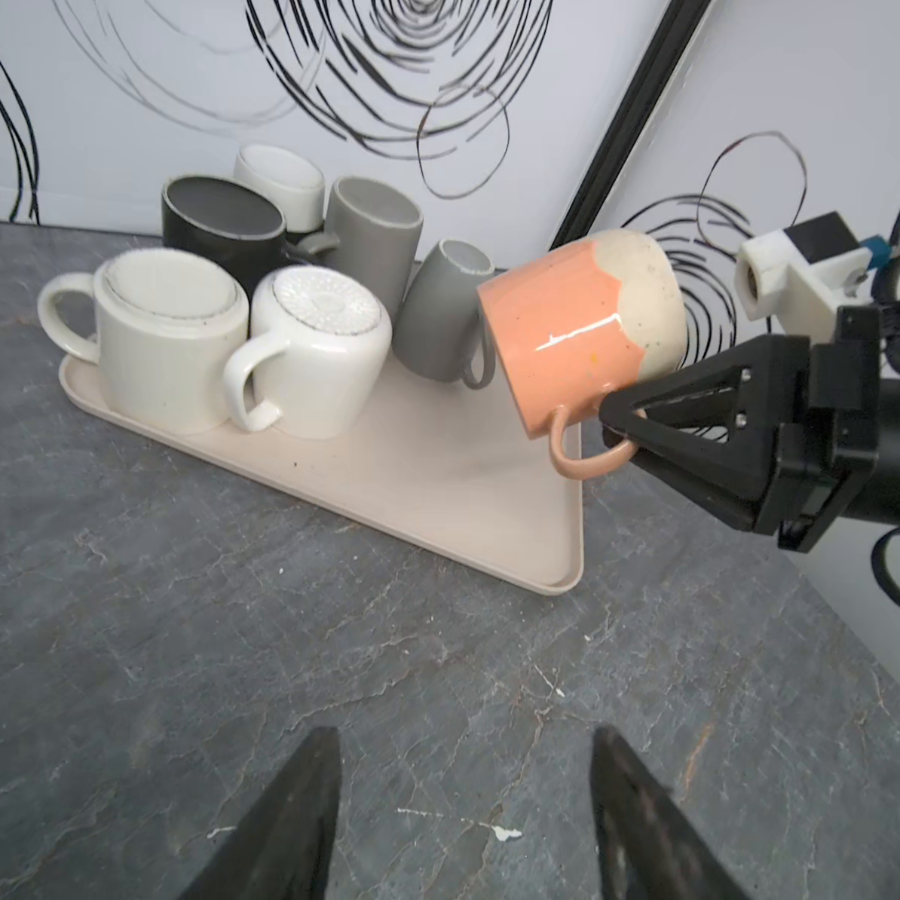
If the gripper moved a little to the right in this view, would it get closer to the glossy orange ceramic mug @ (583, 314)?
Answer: yes
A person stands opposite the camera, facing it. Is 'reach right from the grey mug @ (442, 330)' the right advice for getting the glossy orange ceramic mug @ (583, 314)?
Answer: no
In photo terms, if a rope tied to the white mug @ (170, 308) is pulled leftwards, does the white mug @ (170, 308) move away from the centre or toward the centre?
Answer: away from the centre
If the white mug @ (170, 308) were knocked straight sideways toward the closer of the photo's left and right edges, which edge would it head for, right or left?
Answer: left
